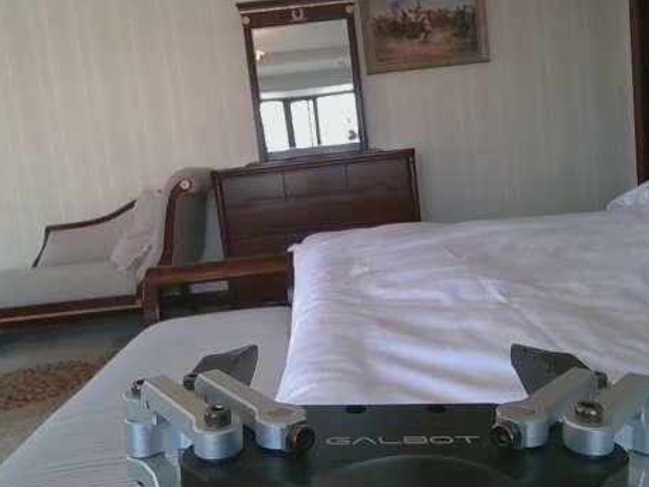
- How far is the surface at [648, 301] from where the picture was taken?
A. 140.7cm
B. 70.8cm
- B.
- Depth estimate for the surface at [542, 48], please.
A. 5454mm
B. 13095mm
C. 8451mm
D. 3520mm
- D.
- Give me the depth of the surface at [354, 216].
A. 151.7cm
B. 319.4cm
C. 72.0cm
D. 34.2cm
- B.
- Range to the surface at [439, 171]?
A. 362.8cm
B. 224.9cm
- A.
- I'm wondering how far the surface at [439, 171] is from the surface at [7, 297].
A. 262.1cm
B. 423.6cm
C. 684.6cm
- A.
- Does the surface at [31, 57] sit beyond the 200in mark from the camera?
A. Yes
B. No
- B.
